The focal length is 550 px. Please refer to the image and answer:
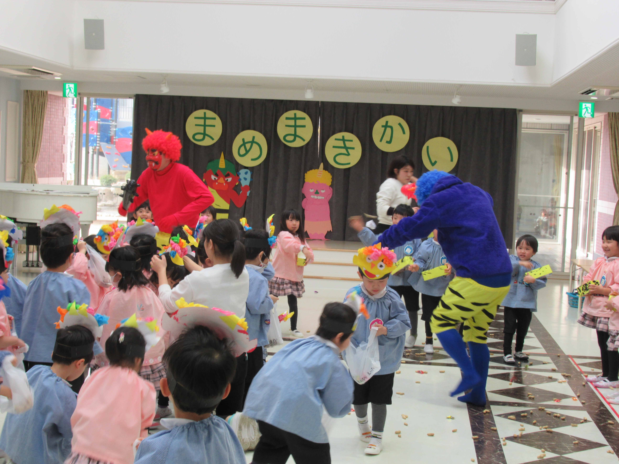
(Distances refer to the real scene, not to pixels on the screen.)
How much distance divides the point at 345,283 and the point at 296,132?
99.7 inches

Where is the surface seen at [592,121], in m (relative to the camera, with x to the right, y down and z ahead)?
(4.76, -1.85, 9.27)

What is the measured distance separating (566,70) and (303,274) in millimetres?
4026

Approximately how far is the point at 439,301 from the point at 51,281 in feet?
8.65

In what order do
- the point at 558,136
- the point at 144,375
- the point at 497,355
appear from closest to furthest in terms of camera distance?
the point at 144,375 < the point at 497,355 < the point at 558,136

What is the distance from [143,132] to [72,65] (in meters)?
1.50

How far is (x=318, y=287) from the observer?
7.18 m

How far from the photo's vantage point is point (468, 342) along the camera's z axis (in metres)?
3.45

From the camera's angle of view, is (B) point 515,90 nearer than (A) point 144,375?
No

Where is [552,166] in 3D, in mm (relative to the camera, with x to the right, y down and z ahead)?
(3614, -977, 8211)

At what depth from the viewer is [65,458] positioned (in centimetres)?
207

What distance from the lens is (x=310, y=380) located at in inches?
73.0

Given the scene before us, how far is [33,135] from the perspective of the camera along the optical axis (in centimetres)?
873

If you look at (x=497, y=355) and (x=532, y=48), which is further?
(x=532, y=48)

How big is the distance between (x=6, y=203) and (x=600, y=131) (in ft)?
28.9

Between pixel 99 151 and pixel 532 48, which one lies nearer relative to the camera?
pixel 532 48

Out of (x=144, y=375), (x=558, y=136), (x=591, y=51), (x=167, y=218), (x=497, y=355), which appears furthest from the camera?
(x=558, y=136)

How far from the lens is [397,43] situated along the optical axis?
6.93 metres

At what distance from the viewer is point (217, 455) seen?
1414 millimetres

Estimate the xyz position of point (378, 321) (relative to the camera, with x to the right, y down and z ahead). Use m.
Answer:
(0.33, 0.43, 2.63)

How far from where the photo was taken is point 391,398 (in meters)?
2.92

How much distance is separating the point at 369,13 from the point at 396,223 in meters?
4.14

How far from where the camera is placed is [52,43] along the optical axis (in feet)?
22.8
